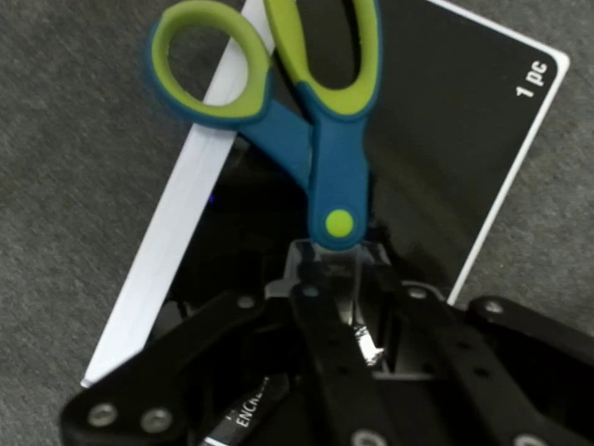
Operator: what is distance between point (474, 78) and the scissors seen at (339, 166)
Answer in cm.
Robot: 6.6
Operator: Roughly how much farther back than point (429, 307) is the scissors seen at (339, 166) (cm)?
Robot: 3.9
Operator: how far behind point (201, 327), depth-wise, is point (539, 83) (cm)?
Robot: 7.5
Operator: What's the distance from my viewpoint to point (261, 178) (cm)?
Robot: 17.7
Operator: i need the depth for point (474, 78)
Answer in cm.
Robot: 18.0
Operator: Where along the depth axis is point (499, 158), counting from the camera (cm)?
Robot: 18.3
